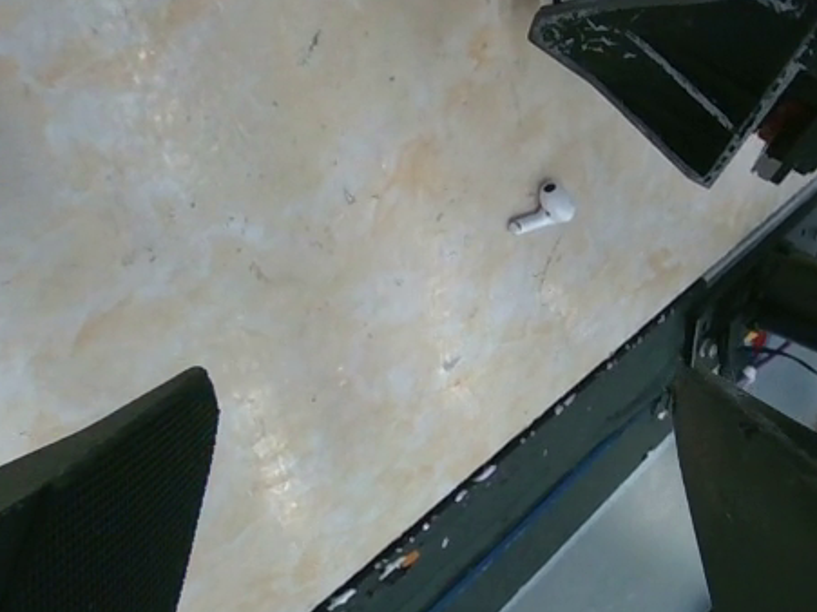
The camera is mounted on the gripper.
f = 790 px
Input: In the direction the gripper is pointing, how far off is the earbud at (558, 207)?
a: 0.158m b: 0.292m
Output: a
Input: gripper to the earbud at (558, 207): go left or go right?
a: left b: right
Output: b
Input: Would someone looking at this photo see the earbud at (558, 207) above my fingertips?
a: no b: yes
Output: b
